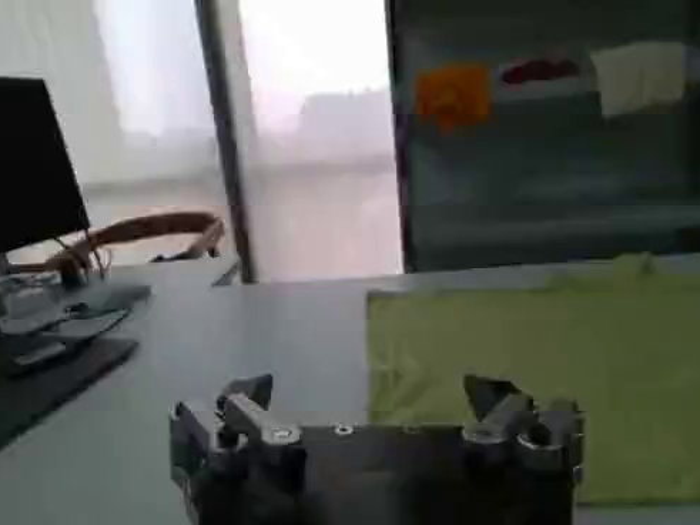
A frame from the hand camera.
How much distance separates the camera from the spot at [150, 413]? [centimetres]
approximately 45.3 cm
Estimate the camera's range to the T-shirt at [596, 378]. [centimetres]
approximately 43.2 cm
The spot at [659, 150] vs the spot at [144, 405]: is the first one nearer the camera? (Y/N)
N
Need the farther of the spot at [593, 351] and the spot at [541, 42] from the camera.
the spot at [541, 42]
Find the distance between the spot at [290, 378] and the camera. [centimetres]
approximately 49.0 cm
